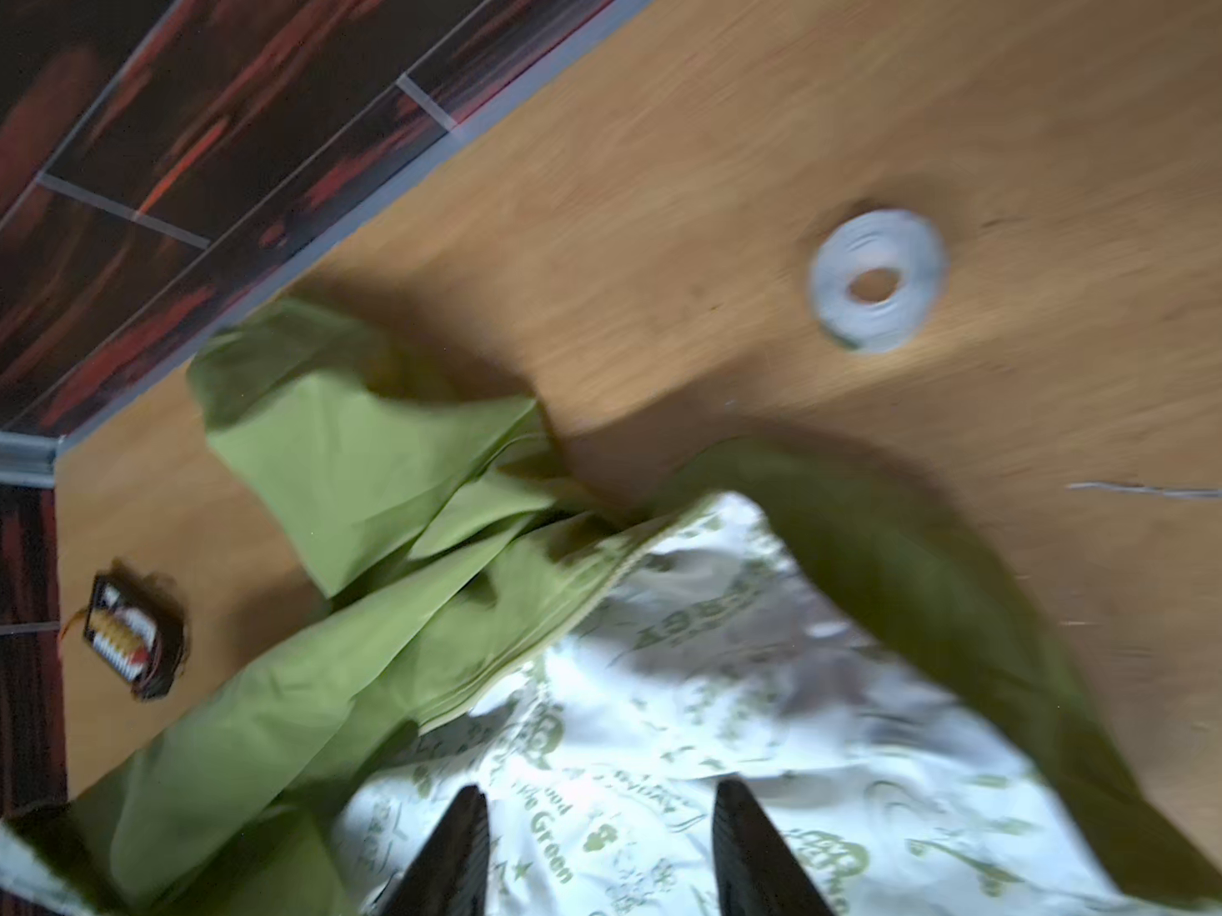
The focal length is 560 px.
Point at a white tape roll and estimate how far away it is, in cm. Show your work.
Pixel: (886, 241)
Edges: (822, 245), (930, 308)
Apparent span = sqrt((930 - 822)**2 + (308 - 245)**2) = 125 px
True span ~ 5.4 cm
Depth = focal length * true span / apparent span = 560 * 5.4 / 125 = 24.2 cm
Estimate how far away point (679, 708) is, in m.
0.192
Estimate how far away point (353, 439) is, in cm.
30.7
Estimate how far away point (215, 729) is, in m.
0.317
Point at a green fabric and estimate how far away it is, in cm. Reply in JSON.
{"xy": [458, 550], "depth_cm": 31.3}
